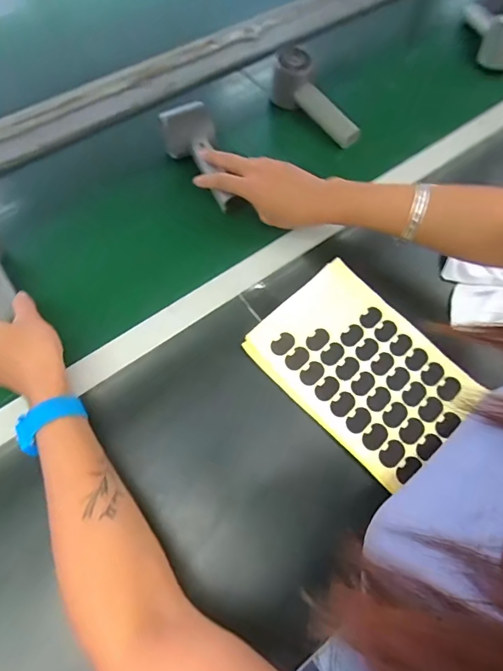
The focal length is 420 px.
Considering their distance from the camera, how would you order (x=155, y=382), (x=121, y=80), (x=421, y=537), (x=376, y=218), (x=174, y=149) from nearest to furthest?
(x=421, y=537), (x=155, y=382), (x=376, y=218), (x=174, y=149), (x=121, y=80)

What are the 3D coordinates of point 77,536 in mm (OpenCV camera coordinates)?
(-118, 136, 283)

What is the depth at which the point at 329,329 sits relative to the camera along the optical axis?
45.8 centimetres

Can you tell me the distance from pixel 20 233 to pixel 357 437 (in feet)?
1.909

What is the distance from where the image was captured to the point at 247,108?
24.82 inches

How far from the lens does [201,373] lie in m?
0.428

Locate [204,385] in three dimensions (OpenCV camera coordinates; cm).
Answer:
(-4.9, 5.1, 42.9)

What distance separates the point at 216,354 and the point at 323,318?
0.125m

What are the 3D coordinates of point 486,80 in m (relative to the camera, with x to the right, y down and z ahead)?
(0.411, -0.445, 0.728)

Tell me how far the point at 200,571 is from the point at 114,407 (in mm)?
180

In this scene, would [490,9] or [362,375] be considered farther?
[490,9]

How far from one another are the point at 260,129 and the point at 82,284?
38.4 cm

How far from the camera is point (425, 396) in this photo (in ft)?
1.433

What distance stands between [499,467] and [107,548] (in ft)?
0.836

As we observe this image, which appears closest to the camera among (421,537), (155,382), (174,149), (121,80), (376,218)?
(421,537)

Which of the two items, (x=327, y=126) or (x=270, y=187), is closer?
(x=270, y=187)

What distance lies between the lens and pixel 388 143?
1.041 metres

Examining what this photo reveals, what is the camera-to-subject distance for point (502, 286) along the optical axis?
49.2 cm

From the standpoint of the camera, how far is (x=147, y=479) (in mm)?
421

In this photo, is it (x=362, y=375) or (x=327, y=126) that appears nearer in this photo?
(x=362, y=375)

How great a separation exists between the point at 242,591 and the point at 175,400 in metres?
0.193

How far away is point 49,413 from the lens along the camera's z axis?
0.342m

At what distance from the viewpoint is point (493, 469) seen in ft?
0.817
